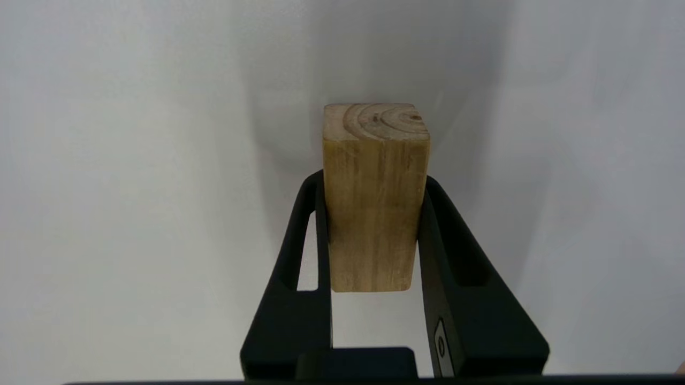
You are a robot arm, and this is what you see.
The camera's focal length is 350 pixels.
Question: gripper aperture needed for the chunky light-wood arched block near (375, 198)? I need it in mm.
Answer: 29 mm wide.

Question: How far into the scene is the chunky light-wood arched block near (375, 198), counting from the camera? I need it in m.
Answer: Somewhere near 0.101 m.

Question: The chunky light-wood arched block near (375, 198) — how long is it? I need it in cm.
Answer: around 6.4 cm

